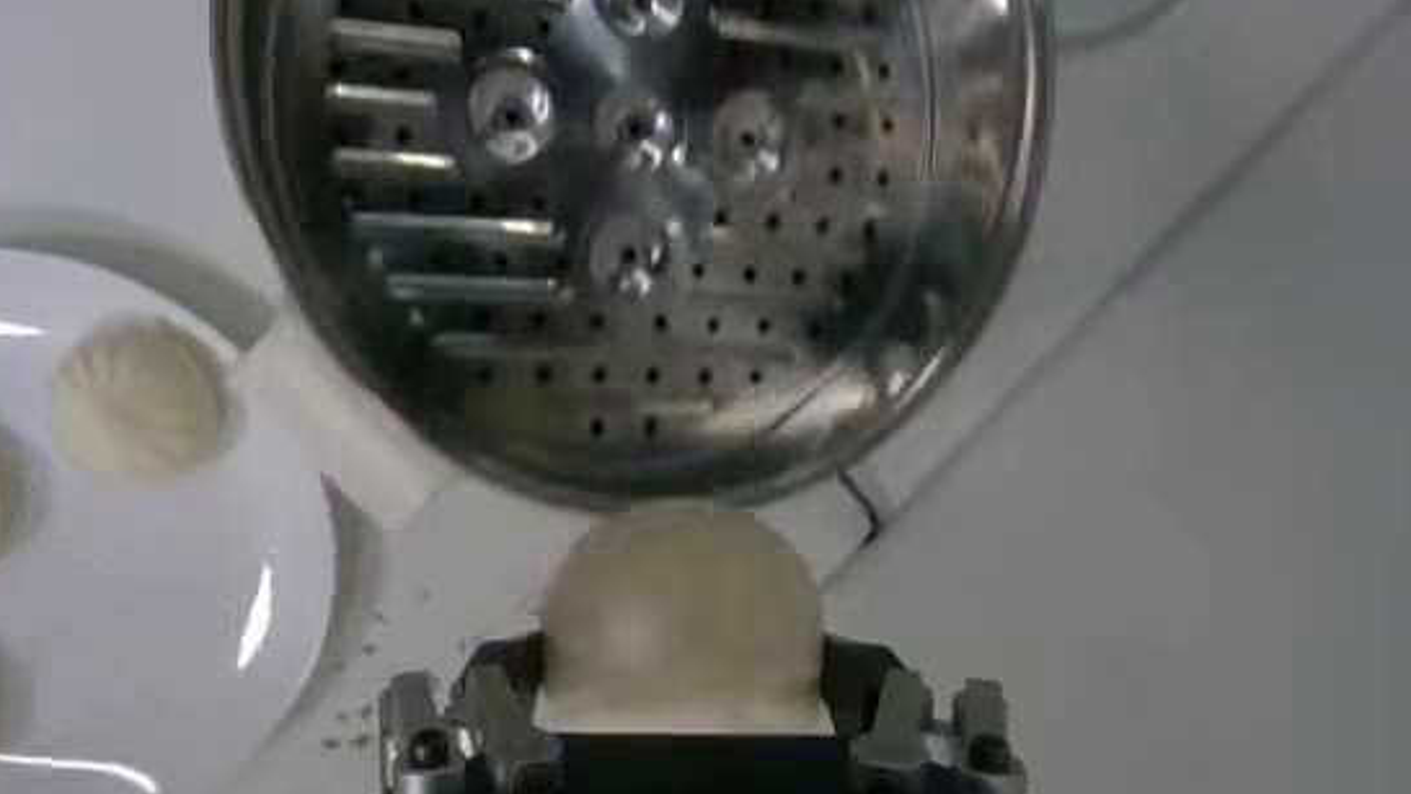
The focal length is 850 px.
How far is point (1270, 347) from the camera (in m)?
0.641
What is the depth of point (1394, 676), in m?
0.755
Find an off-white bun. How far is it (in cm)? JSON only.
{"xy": [140, 394], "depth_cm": 44.6}
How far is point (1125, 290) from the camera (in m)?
0.604
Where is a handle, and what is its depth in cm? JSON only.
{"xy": [376, 459], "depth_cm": 35.4}
